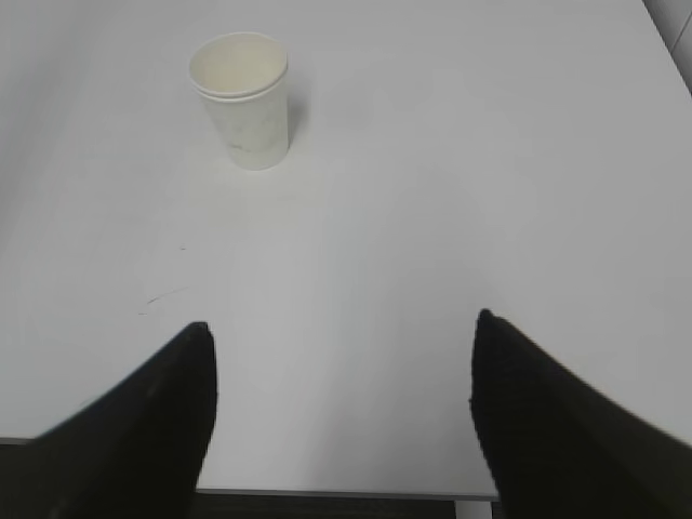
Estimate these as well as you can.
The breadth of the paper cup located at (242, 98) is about 6 cm.
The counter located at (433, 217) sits 40 cm from the camera.
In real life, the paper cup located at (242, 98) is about 10 cm long.
